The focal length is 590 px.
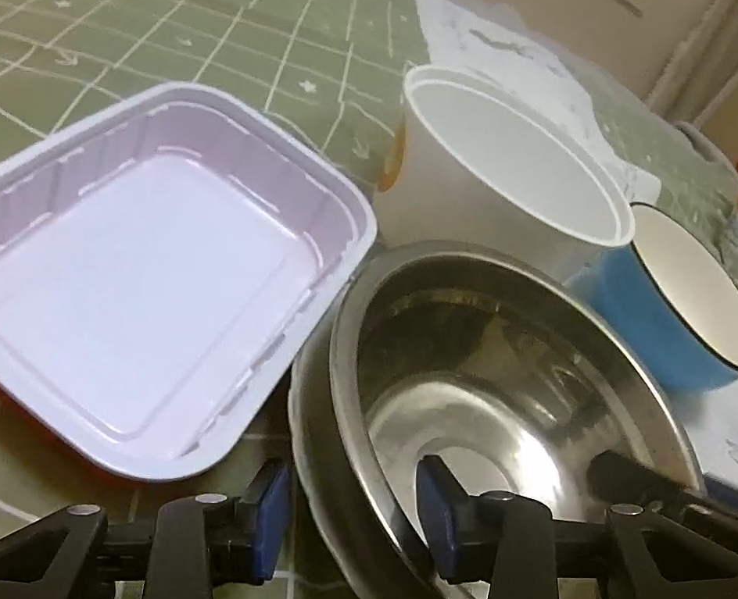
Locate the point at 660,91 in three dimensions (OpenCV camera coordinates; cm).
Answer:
(116.9, -84.4, 204.0)

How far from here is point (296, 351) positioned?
18.0 cm

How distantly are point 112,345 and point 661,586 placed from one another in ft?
0.593

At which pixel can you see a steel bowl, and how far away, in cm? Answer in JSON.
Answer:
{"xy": [493, 393], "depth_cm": 23.8}

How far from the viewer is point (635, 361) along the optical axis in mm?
226

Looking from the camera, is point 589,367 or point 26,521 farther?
point 589,367

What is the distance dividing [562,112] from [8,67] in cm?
66.8

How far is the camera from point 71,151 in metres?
0.202

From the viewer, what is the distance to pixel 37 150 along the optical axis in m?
0.183

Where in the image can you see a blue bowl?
(682,300)

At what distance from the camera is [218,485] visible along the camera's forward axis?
176 millimetres

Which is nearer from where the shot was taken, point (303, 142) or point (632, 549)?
point (632, 549)

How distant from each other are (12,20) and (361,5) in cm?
47.8

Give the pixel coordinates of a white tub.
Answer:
[508, 175]

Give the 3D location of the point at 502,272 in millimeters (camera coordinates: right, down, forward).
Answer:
(52, -11, 226)

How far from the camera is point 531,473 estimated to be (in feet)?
0.732

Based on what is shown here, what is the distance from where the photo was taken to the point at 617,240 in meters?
0.271

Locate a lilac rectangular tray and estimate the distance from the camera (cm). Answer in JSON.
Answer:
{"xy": [133, 294], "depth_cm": 20.8}

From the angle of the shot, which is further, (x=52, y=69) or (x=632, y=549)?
(x=52, y=69)

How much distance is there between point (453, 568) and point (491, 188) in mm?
182

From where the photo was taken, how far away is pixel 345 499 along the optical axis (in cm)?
13.5
